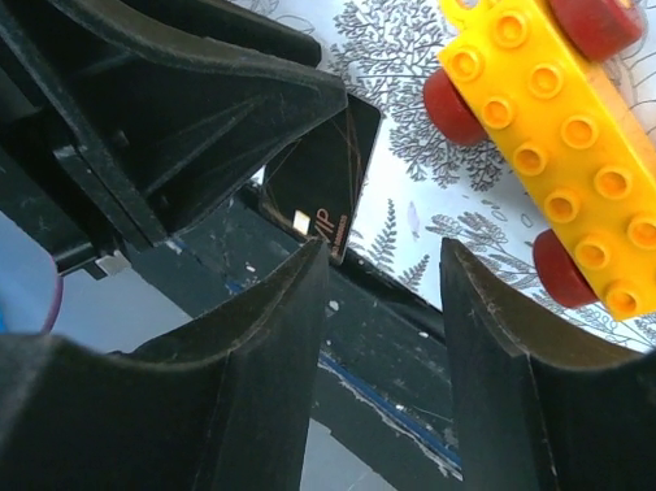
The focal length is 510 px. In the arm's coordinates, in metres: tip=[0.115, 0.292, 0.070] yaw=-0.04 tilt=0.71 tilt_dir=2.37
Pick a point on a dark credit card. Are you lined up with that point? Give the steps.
Dark credit card: at (313, 179)
Spot straight below the gripper: (464, 185)
Error right in the image ≈ -0.074 m
Error up in the image ≈ -0.015 m
Image right, in the arm's axes = (cos(yaw), sin(yaw)) = (cos(-0.04), sin(-0.04)) = (0.999, -0.040)
Image up, in the arm's axes = (-sin(yaw), cos(yaw)) = (0.040, 0.999)
Move = error right · image right + error up · image up = -0.074 · (0.999, -0.040) + (-0.015) · (0.040, 0.999) = (-0.075, -0.012) m
Goal = tip + move = (0.115, 0.292) + (-0.075, -0.012) = (0.040, 0.280) m
Distance to move = √((-0.075)² + (-0.012)²) = 0.076 m
Lined up (within 0.02 m)? 0.076 ≥ 0.02, so no
